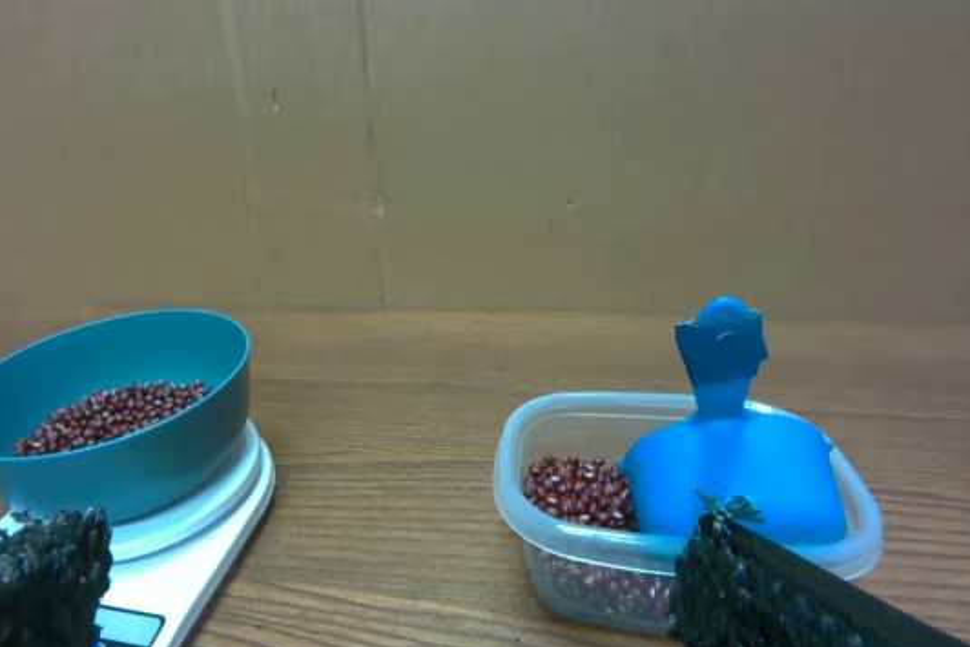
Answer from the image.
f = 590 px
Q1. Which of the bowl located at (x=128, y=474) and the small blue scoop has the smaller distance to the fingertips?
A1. the small blue scoop

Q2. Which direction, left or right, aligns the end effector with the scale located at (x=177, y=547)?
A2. left

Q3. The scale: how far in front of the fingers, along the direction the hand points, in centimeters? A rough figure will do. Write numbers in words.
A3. seventeen centimetres

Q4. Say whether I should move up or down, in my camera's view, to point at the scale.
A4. down

